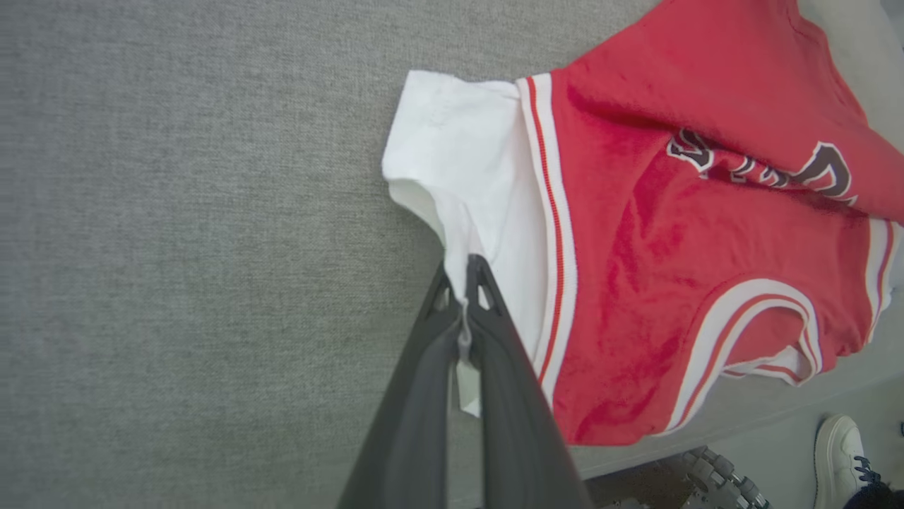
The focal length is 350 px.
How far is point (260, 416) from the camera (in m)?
0.123
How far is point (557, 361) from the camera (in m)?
0.149
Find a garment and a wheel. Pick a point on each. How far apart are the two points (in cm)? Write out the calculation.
Garment: pixel (657, 234), depth ≈ 17.1 cm
Wheel: pixel (714, 474), depth ≈ 39.9 cm
Difference in the image plane ≈ 35.8 cm
Depth difference = 39.9 − 17.1 = 22.8 cm
Distance = √(difference in the image plane² + depth difference²) = √(35.8² + 22.8²) = 42.4 cm
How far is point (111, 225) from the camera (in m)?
0.110
